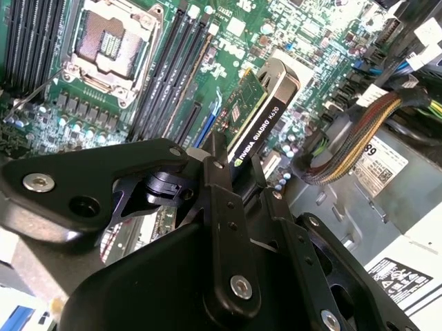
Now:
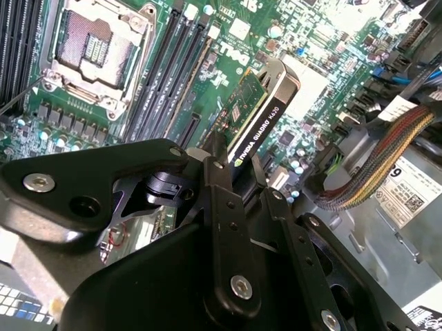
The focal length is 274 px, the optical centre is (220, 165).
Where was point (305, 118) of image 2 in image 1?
[295, 106]
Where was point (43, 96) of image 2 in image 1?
[63, 86]
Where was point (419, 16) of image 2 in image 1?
[393, 16]
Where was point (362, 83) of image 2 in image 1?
[344, 75]
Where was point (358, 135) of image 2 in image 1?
[341, 121]
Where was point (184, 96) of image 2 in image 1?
[187, 86]
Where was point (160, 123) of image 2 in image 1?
[166, 110]
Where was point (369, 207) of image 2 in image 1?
[349, 182]
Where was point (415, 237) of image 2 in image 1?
[384, 202]
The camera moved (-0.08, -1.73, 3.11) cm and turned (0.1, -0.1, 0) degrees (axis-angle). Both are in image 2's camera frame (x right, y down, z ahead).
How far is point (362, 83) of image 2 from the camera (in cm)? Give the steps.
Match in image 1: (344, 75)
Lens distortion: small
Corrected for the turn = (344, 75) rotated by (-0.1, 0.1, 0) degrees = (345, 75)
Disparity in x = 345 − 362 = -17 px
Pixels from centre = 345 − 220 = 125 px
Depth = (focal length × move right − pixels from centre × move ahead) ÷ disparity = (274 × (-0.08) − 125 × 3.11) ÷ (-17) = (-21.92 − 388.75) ÷ (-17) = -410.67 ÷ (-17) = 24.2 cm
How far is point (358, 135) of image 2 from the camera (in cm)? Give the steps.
Match in image 1: (341, 121)
Lens distortion: small
Corrected for the turn = (341, 121) rotated by (-0.1, 0.1, 0) degrees = (342, 121)
Disparity in x = 342 − 358 = -16 px
Pixels from centre = 342 − 220 = 122 px
Depth = (focal length × move right − pixels from centre × move ahead) ÷ disparity = (274 × (-0.08) − 122 × 3.11) ÷ (-16) = (-21.92 − 379.42) ÷ (-16) = -401.34 ÷ (-16) = 25.1 cm
